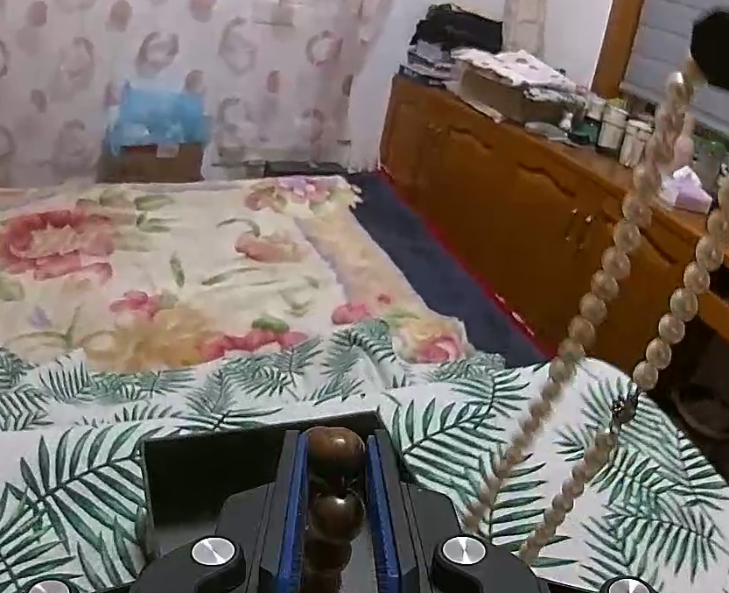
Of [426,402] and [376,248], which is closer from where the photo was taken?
[426,402]

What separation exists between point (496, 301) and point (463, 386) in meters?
0.77

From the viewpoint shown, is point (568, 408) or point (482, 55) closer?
point (568, 408)

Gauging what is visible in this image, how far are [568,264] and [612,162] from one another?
403 millimetres

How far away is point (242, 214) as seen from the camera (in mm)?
1242

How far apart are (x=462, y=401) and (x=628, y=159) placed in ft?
4.99

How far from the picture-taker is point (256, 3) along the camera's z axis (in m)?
1.77

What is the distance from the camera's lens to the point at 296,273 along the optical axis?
1.06 m

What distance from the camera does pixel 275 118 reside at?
2.04 metres

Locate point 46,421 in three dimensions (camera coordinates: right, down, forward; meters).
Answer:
(-0.371, 0.145, 0.539)

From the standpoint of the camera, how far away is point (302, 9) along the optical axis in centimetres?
184.5

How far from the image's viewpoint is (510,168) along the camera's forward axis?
1.68m

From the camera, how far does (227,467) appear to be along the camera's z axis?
0.845 ft

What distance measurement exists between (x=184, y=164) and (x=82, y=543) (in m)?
1.69

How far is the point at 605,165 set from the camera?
151.3cm

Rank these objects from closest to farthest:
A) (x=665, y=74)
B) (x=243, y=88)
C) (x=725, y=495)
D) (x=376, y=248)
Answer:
(x=725, y=495) < (x=376, y=248) < (x=665, y=74) < (x=243, y=88)

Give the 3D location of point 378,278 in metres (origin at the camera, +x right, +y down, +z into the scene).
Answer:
(0.029, -0.036, 1.105)

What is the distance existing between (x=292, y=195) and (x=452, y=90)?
36.96 inches

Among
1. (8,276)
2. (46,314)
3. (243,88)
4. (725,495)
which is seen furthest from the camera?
(243,88)

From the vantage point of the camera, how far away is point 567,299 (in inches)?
59.87

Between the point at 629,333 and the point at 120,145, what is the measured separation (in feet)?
5.67

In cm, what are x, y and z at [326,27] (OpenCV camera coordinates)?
(-13.7, -105.1, 191.7)

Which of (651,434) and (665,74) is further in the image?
(665,74)
